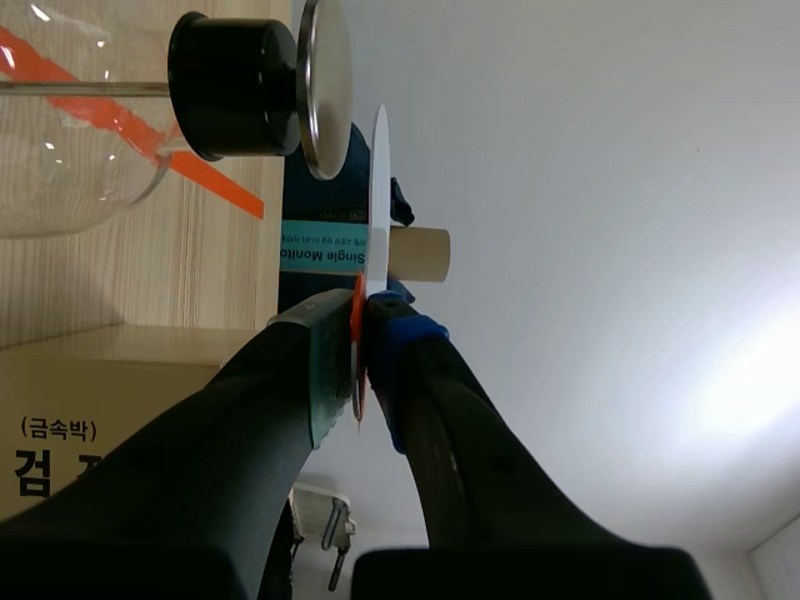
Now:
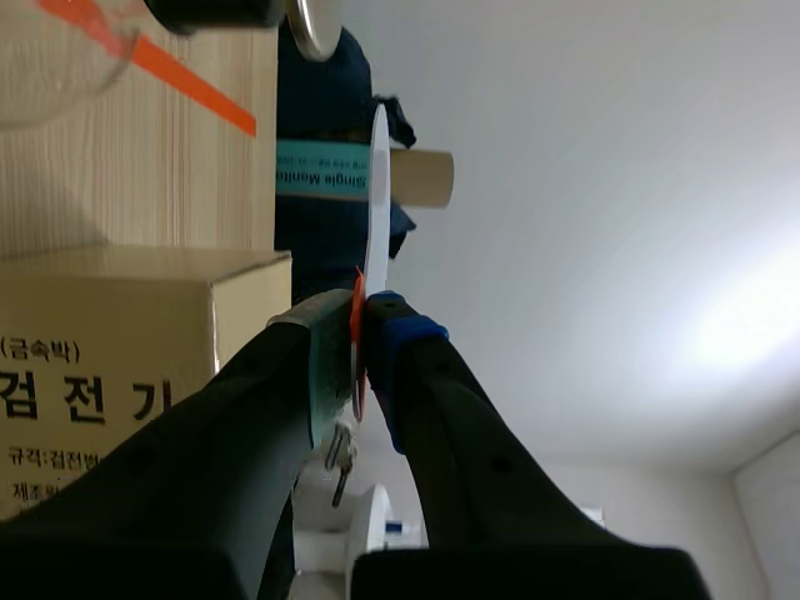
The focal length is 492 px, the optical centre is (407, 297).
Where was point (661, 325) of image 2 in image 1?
[662, 393]
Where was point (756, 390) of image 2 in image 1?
[765, 460]
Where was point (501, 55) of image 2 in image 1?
[493, 139]
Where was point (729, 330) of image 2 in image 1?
[731, 398]
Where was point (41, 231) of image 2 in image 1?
[65, 315]
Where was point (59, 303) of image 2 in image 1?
[81, 384]
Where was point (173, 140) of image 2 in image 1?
[187, 226]
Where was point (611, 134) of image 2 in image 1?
[600, 209]
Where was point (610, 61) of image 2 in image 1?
[595, 144]
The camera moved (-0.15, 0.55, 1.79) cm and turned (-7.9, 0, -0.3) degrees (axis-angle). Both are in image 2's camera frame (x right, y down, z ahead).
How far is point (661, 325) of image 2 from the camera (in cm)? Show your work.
Match in image 1: (662, 393)
Lens distortion: small
With the camera's turn undone = (662, 393) rotated by (7.9, 0, 0.3) degrees = (657, 325)
Shift in x = 657 − 661 = -4 px, too small to triangulate
Depth ≈ 160.4 cm
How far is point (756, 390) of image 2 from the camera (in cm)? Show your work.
Match in image 1: (765, 460)
Lens distortion: small
With the camera's turn undone = (765, 460) rotated by (7.9, 0, 0.3) degrees = (752, 389)
Shift in x = 752 − 756 = -4 px, too small to triangulate
Depth ≈ 183.3 cm
